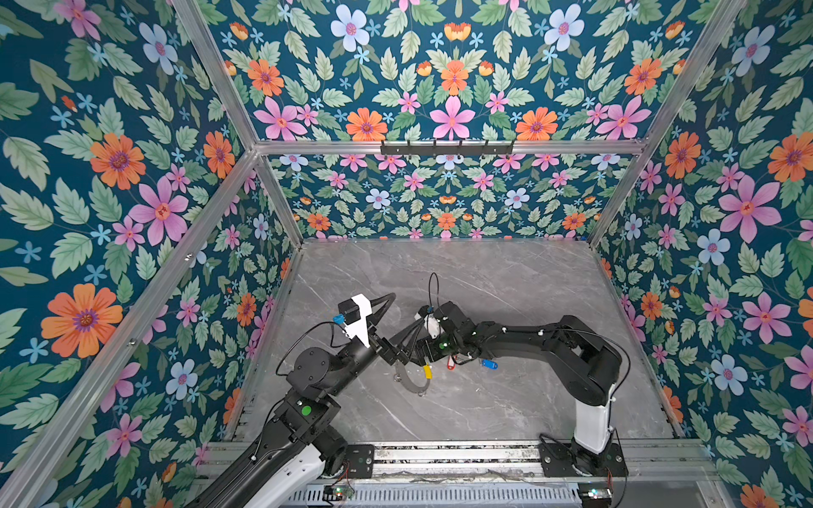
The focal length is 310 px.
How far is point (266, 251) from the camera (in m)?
1.07
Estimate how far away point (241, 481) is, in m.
0.45
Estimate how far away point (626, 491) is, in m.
0.71
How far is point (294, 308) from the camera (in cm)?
103.6
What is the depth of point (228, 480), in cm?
45.3
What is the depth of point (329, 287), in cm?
109.6
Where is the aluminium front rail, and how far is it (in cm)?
(482, 460), 76.6 cm
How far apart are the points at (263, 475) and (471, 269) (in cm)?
84.7
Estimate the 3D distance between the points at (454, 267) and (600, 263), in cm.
58.7
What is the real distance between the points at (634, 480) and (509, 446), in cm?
29.2
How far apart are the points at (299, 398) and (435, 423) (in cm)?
41.7
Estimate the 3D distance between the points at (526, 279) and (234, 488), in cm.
95.2
